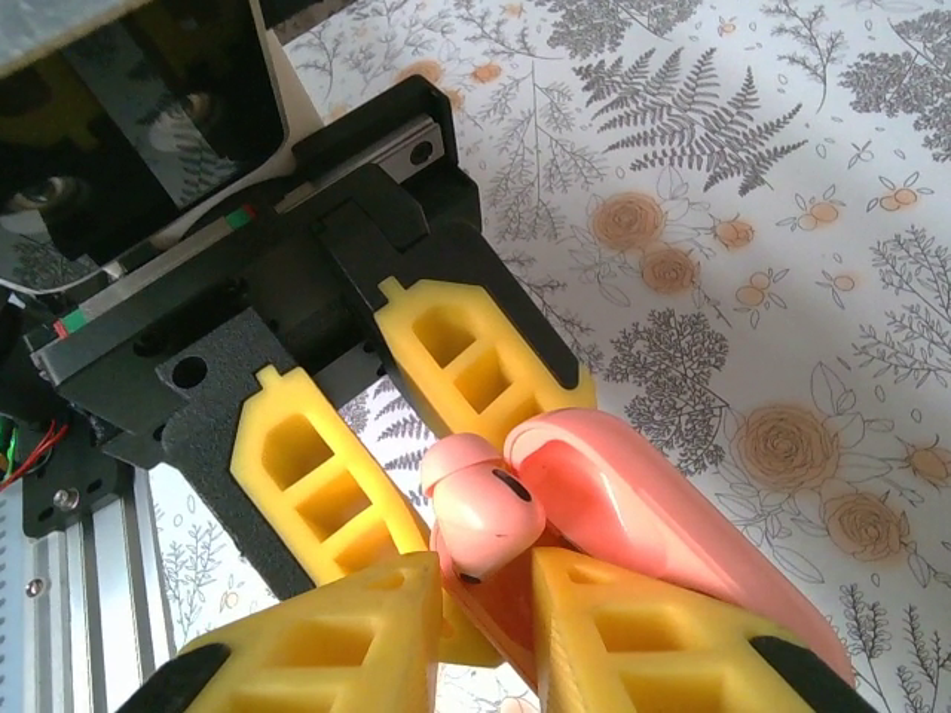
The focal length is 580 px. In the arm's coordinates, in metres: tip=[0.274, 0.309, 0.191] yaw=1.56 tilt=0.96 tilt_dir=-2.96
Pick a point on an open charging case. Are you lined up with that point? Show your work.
Open charging case: at (653, 513)
Spot straight below the gripper: (487, 577)
Gap right in the image ≈ 0.027 m
Gap up in the image ≈ 0.004 m
Image right, in the arm's axes = (cos(yaw), sin(yaw)) = (cos(1.56), sin(1.56)) = (0.011, 1.000)
Image up, in the arm's axes = (-sin(yaw), cos(yaw)) = (-1.000, 0.011)
Move = gap right * image right + gap up * image up = 0.027 * (0.011, 1.000) + 0.004 * (-1.000, 0.011) = (-0.004, 0.027) m
New position = tip + move = (0.274, 0.309) + (-0.004, 0.027) = (0.270, 0.336) m
Distance to move = sqrt((-0.004)^2 + 0.027^2) = 0.027 m
Lined up (within 0.02 m)? 0.027 >= 0.02, so no
